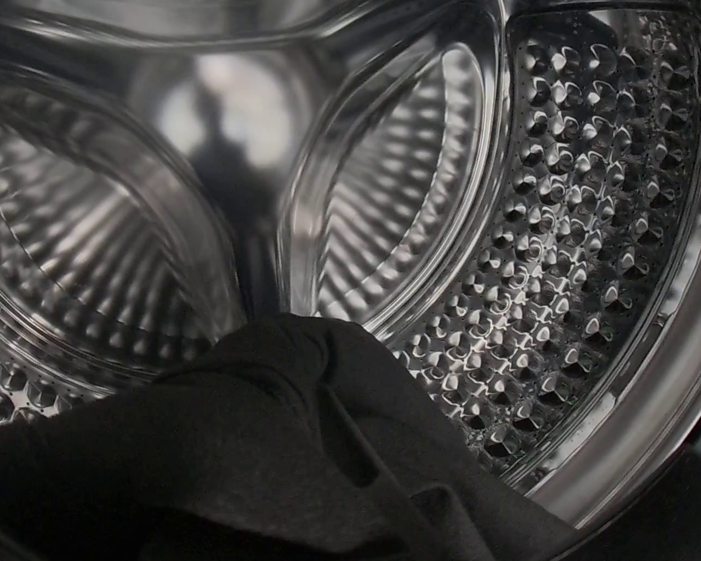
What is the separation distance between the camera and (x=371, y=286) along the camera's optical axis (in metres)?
0.275

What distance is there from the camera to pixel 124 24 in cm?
7.5

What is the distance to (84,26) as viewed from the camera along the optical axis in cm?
6.6

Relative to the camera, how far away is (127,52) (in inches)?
3.29

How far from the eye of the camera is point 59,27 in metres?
0.060

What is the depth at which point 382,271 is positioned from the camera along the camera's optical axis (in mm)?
274

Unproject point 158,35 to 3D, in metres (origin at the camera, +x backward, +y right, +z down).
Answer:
(-0.085, -0.090, -0.120)

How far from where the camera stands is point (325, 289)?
0.245 meters

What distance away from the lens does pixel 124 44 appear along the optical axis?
0.264 ft

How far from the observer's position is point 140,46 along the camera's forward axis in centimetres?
8.5
